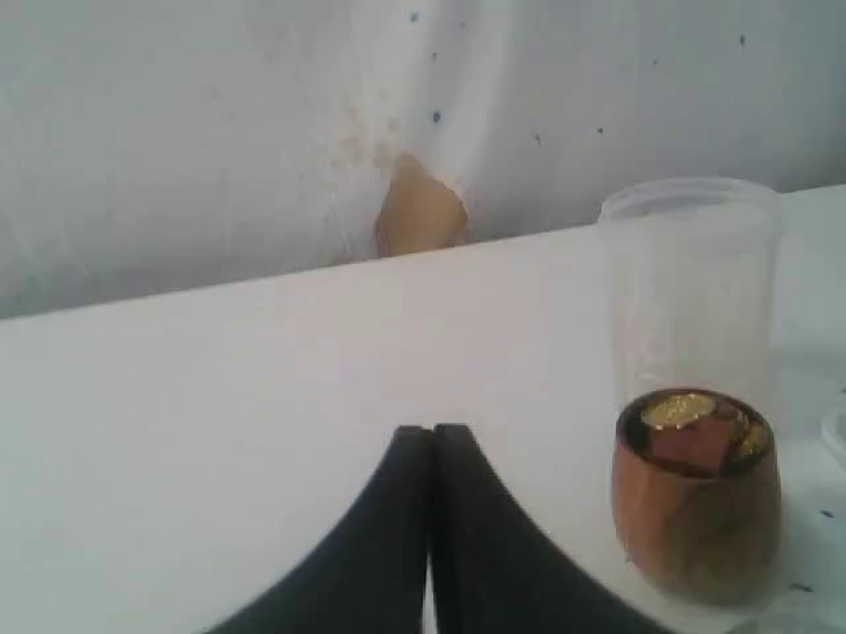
Please report the up or down distance, in the wrist camera image, between the gripper's pointing line and the wooden cup at <697, 497>. [mm] Answer in a sentence. Answer: In the gripper frame, the vertical correction needed to align with the wooden cup at <697, 497> is 112 mm down.
Left or right: where is the wooden cup at <697, 497> relative to the jaws? Answer in a sentence. Answer: The wooden cup at <697, 497> is positioned to the gripper's right.
How far across, left or right, is the tub at <692, 285> from the jaws, in mm? Answer in a sentence. Answer: The side-to-side move that centers the gripper on the tub at <692, 285> is 142 mm to the right.
How far in front of the end effector tip, along its axis, is the wooden cup at <697, 497>, in mm? Answer in a sentence. Answer: The gripper's remaining advance to be level with the wooden cup at <697, 497> is 133 mm.
At what distance from the camera does the tub at <692, 285> appear, in mm? Answer in a sentence. Answer: Measured from the camera, the tub at <692, 285> is 348 mm away.
